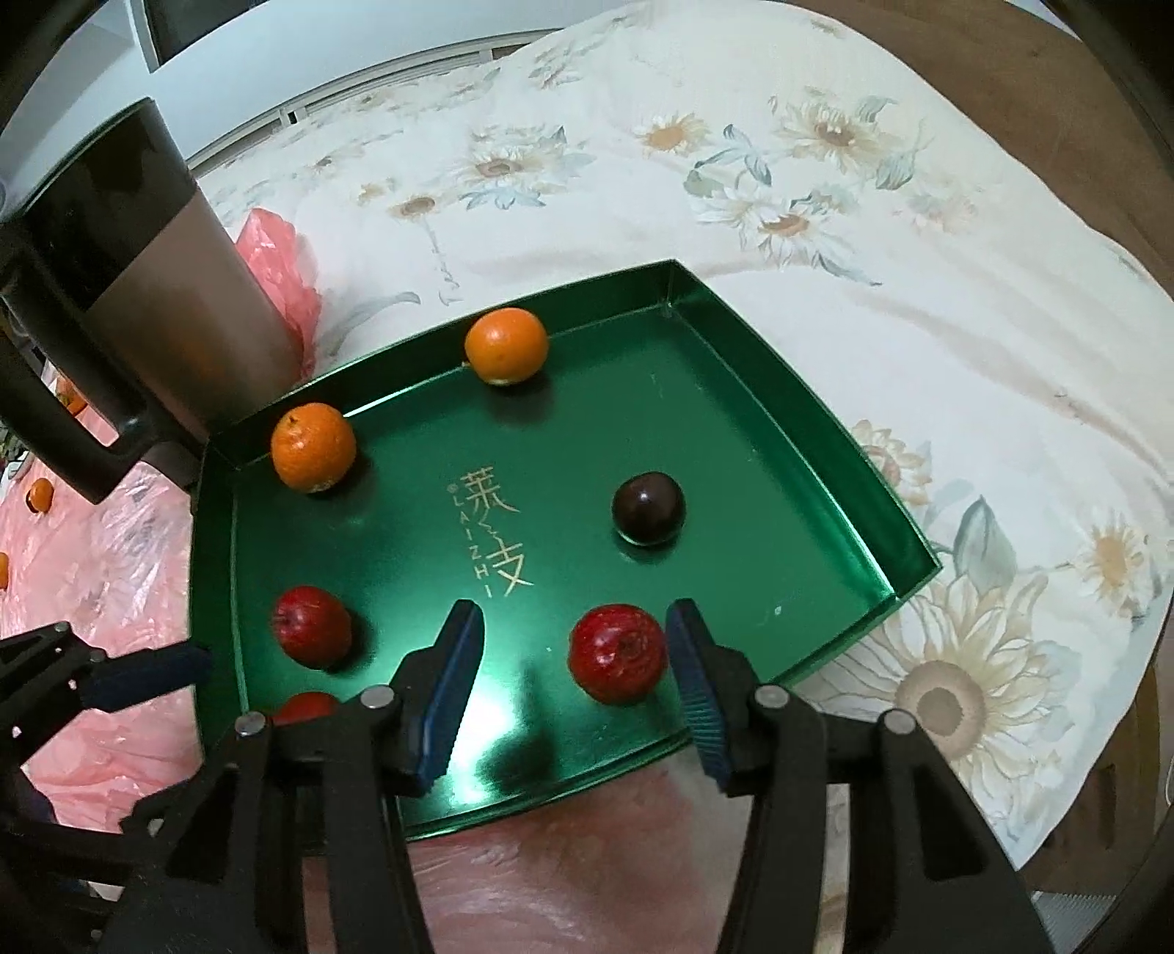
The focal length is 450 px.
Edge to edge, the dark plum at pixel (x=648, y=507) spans 2.8 cm.
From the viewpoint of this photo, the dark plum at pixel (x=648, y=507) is 16.6 cm away.
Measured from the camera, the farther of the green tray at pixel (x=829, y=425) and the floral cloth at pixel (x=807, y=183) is the floral cloth.
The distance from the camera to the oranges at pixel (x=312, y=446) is 18.4 cm.
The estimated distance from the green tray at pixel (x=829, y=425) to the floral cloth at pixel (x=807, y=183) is 32.0 cm.
